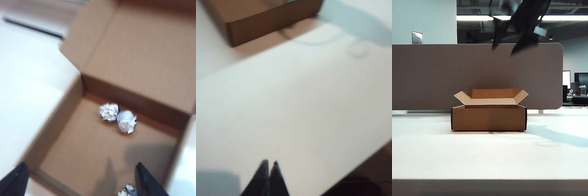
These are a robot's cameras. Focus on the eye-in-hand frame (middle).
Check the distance from my fingertips to the box at pixel <272, 17>. (Unit: inches) A rough figure will do. -> 13 in
